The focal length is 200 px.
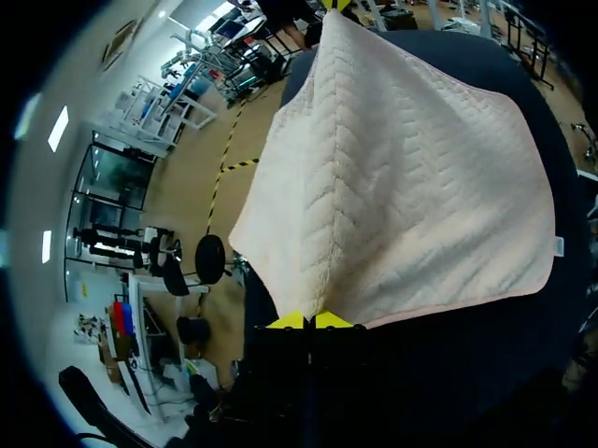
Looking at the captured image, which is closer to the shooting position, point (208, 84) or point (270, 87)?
point (270, 87)

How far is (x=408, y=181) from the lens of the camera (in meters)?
0.142

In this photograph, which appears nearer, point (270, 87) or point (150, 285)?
point (150, 285)

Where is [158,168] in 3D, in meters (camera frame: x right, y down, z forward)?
(-3.298, -1.397, 3.333)

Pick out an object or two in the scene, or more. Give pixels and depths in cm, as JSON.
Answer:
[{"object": "towel", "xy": [412, 178], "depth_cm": 14.2}]

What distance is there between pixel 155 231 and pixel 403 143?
2821 millimetres

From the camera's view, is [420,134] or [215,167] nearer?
[420,134]

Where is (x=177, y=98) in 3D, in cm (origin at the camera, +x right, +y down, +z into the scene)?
(-164.8, -170.4, 170.0)

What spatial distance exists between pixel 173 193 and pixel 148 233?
73.0cm

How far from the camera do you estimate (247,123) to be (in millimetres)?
1778

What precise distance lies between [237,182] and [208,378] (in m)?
1.828

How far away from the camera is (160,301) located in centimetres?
220.7

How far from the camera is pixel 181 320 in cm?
136.1

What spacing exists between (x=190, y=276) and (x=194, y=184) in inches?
43.25

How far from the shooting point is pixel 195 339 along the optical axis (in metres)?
1.362

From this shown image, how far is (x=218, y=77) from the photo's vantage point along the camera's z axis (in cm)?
275.0

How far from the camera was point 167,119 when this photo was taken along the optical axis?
267.8cm

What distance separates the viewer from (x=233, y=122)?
6.337 ft
